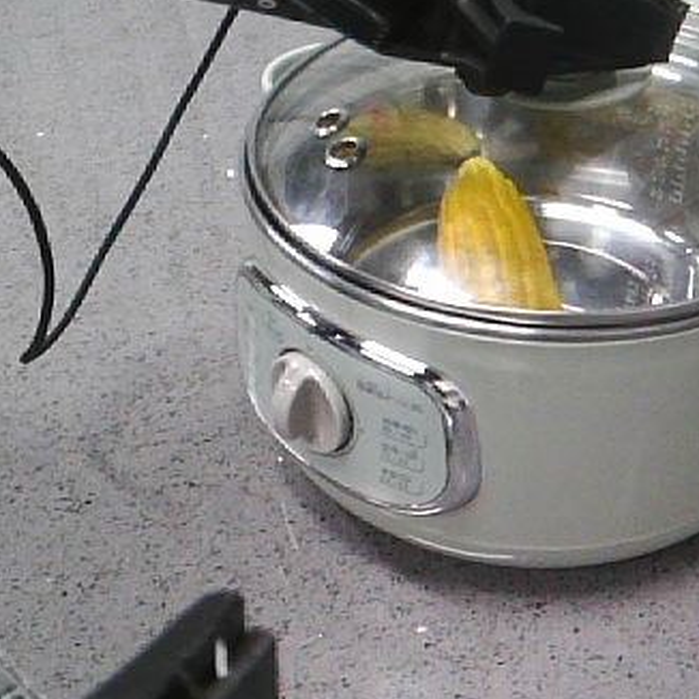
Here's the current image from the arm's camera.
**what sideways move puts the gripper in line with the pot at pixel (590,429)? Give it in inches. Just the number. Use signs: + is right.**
+0.9

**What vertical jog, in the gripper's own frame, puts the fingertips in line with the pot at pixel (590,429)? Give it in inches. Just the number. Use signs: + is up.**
-2.8

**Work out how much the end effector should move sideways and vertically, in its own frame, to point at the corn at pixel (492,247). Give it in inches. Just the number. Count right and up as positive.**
-0.4, -1.4

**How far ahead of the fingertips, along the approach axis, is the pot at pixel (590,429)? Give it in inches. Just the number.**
9.0

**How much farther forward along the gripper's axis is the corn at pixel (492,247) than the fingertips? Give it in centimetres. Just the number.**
33.3

